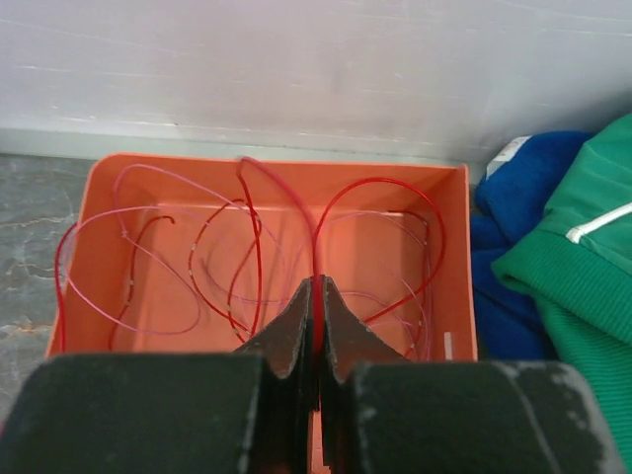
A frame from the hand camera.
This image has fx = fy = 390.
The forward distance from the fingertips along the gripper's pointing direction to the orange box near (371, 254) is 6.9 cm.
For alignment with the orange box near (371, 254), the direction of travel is right.
